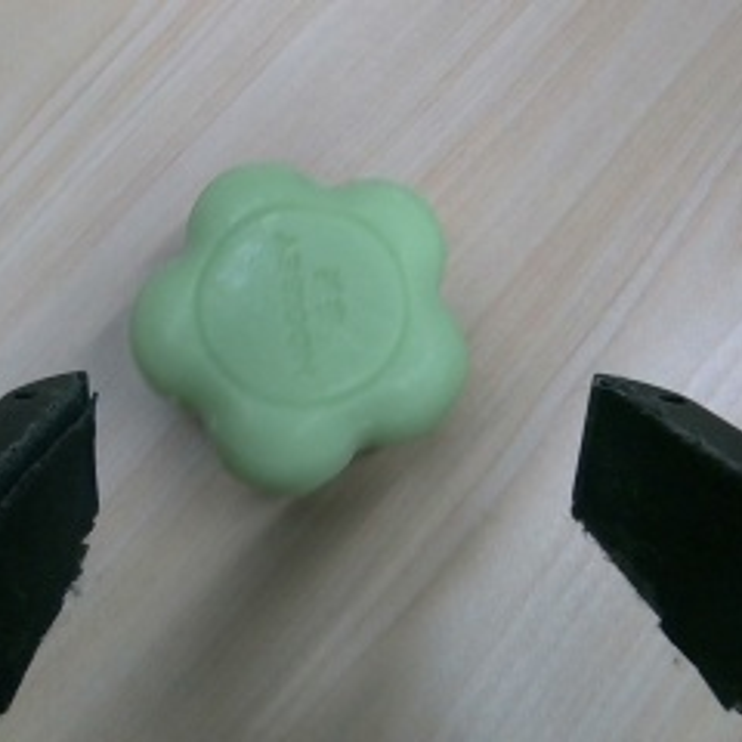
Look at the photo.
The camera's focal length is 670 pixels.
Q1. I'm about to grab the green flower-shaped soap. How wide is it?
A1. approximately 0.06 m

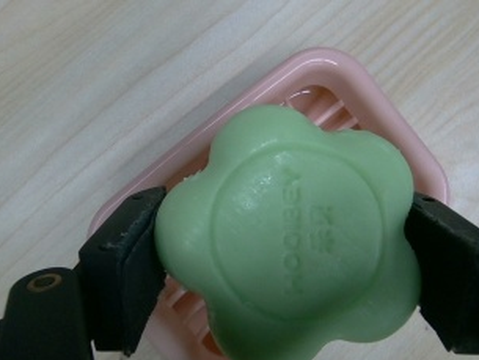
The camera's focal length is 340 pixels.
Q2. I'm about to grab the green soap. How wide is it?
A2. approximately 0.06 m

